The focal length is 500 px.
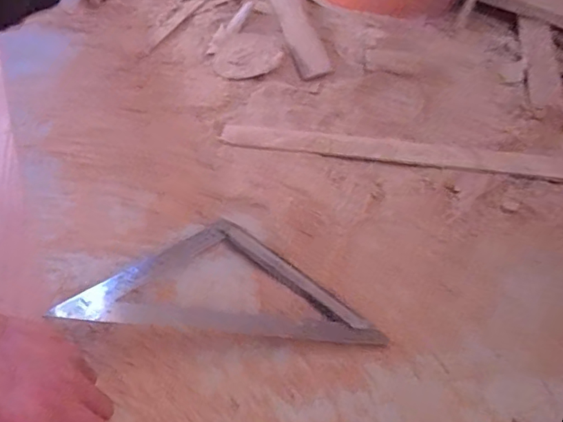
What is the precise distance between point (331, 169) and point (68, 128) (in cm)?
33.5

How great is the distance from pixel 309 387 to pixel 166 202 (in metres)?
0.259

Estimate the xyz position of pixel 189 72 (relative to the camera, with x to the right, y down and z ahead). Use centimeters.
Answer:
(-13.0, -19.5, 71.1)

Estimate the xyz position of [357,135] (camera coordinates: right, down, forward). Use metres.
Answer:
(0.096, -0.094, 0.640)

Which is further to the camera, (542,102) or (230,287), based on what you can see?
(542,102)

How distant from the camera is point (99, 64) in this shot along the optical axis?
0.720m

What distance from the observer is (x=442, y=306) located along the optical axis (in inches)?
19.62

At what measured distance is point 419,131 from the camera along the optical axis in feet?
2.118

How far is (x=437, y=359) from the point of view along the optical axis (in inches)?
18.23

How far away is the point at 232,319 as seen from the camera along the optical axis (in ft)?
1.531

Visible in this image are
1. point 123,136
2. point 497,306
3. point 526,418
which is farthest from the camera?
point 123,136

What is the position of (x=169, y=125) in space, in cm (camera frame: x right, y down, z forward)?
(-14.4, -10.9, 64.2)

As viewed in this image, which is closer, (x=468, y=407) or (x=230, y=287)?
(x=468, y=407)

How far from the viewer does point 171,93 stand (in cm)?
67.9

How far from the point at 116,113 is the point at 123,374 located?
0.359 meters

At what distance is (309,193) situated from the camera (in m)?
0.578

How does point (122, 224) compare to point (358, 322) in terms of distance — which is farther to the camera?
point (122, 224)

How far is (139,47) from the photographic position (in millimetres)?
749

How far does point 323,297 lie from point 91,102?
41.2cm

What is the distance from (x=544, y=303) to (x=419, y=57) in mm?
404

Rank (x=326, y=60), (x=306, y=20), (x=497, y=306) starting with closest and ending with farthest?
(x=497, y=306) → (x=326, y=60) → (x=306, y=20)

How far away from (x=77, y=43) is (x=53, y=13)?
0.328 ft

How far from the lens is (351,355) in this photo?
17.98 inches
